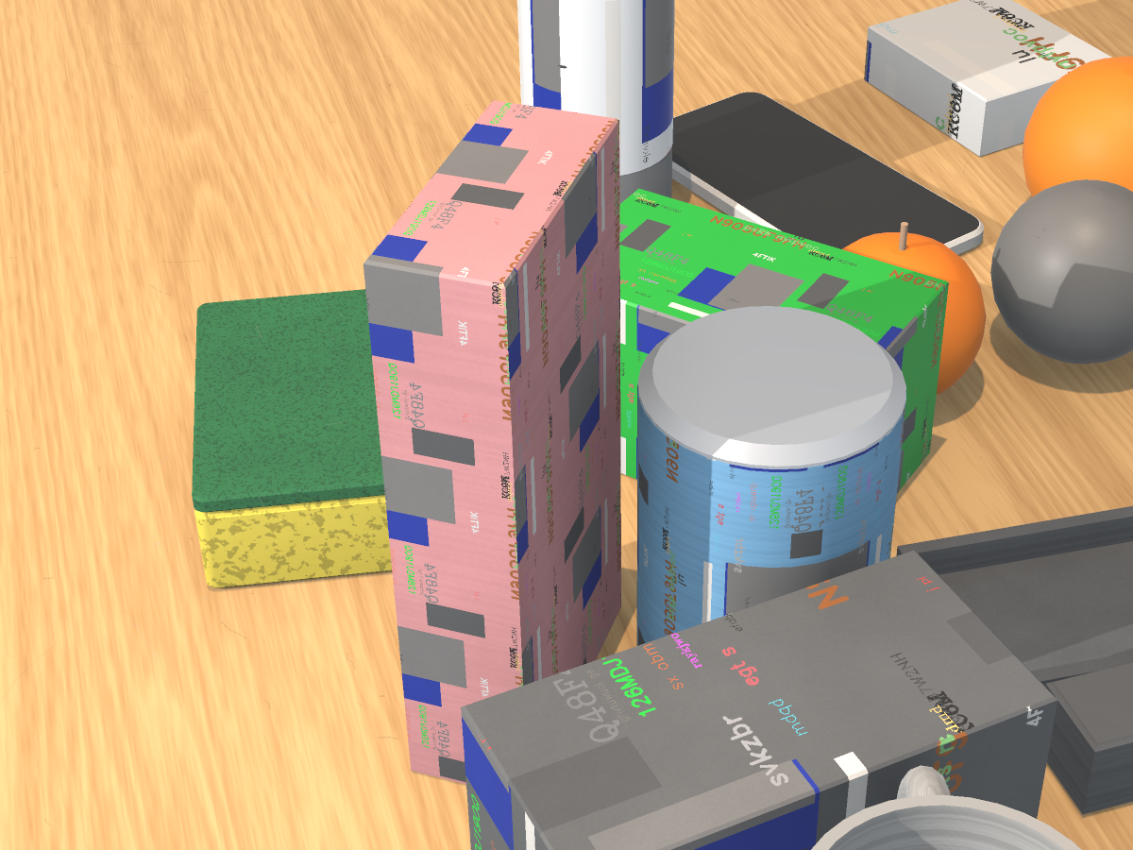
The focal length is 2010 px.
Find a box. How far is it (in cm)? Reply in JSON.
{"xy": [972, 67], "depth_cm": 87.6}
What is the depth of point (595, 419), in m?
0.57
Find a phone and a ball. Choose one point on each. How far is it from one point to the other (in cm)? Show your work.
Phone: at (804, 178), depth ≈ 84.1 cm
Ball: at (1069, 272), depth ≈ 70.2 cm
Gap in the image plane ≈ 9.1 cm
Depth gap = 84.1 - 70.2 = 13.9 cm
Total distance = √(gap in the image plane² + depth gap²) = √(9.1² + 13.9²) = 16.6 cm
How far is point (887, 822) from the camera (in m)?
0.44
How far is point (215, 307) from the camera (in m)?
0.72
